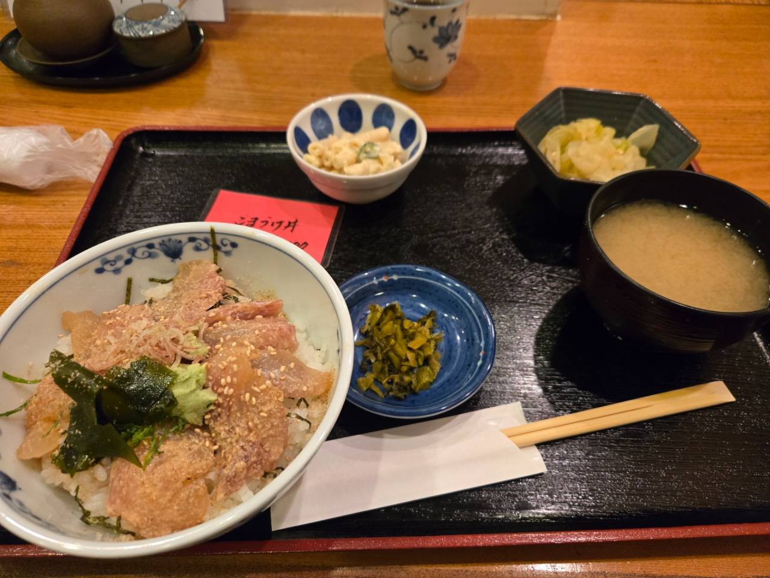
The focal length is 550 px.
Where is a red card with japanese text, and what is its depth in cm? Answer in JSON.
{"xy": [280, 219], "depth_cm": 37.9}
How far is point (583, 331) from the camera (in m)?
0.32
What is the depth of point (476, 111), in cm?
46.9
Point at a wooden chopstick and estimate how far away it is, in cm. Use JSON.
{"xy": [621, 414], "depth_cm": 28.6}
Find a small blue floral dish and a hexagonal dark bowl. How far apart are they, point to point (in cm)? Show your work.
Small blue floral dish: at (450, 321), depth ≈ 32.4 cm
Hexagonal dark bowl: at (610, 115), depth ≈ 40.1 cm
Offset in the image plane ≈ 19.2 cm
Depth offset = 40.1 - 32.4 = 7.7 cm
Total distance = √(offset in the image plane² + depth offset²) = √(19.2² + 7.7²) = 20.7 cm
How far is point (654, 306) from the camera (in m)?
0.26
